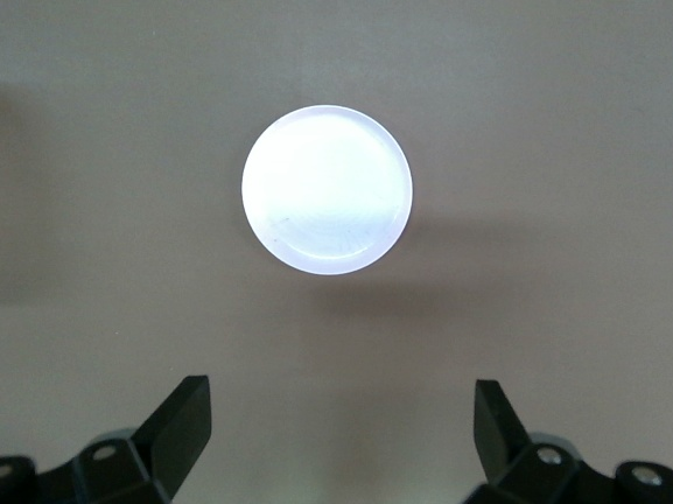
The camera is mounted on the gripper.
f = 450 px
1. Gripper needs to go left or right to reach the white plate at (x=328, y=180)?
I'm going with left.
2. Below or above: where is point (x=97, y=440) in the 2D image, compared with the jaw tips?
In the 2D image, point (x=97, y=440) is below the jaw tips.
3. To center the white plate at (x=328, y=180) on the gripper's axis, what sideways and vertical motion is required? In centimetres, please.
It's 3.9cm to the left and 7.1cm up.
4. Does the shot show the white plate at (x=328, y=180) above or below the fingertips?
The white plate at (x=328, y=180) appears above the fingertips in the shot.
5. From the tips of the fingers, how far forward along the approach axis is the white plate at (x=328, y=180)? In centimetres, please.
34.8cm ahead.
